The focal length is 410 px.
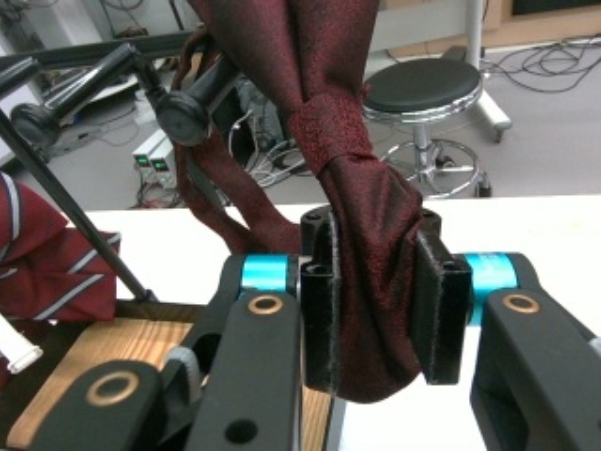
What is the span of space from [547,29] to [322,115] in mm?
2497

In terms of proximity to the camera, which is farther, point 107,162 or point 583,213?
point 107,162

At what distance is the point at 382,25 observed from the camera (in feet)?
5.266

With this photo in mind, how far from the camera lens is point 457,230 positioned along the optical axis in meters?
0.332

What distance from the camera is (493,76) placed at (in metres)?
1.922

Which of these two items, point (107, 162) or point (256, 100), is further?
point (107, 162)

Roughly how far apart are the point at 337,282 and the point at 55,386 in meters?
0.268

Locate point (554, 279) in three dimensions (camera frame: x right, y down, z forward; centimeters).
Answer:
(17.7, 3.7, 27.2)

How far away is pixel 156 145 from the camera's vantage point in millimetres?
1723

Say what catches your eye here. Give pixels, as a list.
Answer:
- dark red knotted tie (376, 273)

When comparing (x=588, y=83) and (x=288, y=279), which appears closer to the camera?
(x=288, y=279)

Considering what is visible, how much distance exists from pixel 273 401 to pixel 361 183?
2.31 inches

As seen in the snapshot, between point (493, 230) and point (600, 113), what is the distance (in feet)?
5.273

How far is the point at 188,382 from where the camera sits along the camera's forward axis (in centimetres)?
6.3

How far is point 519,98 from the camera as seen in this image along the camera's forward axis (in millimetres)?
1709

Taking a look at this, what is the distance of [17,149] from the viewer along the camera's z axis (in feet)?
0.656

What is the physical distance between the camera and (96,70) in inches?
5.16

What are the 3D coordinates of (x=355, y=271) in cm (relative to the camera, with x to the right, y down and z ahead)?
(1.3, 1.1, 9.3)
